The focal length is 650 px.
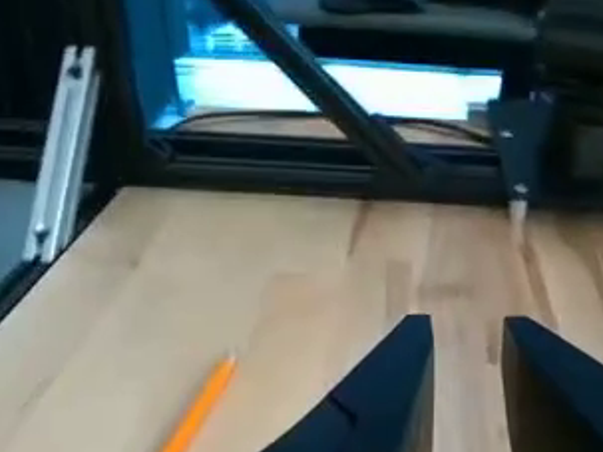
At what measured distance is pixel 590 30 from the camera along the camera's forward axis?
1.304 ft

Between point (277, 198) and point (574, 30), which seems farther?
point (277, 198)

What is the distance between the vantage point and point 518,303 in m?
0.375

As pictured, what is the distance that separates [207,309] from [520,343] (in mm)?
319

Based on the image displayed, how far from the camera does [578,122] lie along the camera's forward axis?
445 mm

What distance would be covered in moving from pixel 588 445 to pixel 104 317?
1.181 feet

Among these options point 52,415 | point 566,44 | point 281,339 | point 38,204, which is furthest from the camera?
point 38,204

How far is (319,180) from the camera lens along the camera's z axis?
0.505m

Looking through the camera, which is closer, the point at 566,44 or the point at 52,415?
the point at 52,415

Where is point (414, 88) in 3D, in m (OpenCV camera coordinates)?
(0.120, -0.144, 0.668)

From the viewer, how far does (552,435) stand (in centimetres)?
7.4

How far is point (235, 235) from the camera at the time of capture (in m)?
0.463

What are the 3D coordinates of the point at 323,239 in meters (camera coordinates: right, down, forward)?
(0.017, 0.010, 0.451)

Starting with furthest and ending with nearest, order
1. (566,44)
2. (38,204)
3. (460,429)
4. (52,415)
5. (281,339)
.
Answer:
(38,204) > (566,44) > (281,339) > (52,415) > (460,429)

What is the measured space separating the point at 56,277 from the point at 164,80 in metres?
0.192

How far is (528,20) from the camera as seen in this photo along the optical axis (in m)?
0.629

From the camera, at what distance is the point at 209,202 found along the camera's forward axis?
0.509 m

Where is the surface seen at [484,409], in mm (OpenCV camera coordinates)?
(90, 90, 307)

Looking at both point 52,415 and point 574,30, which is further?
point 574,30

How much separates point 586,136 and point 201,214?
0.942 ft

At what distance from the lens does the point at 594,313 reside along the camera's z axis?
36.2 cm

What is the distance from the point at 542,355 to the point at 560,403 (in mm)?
12

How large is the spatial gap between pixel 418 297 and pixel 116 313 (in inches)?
6.96
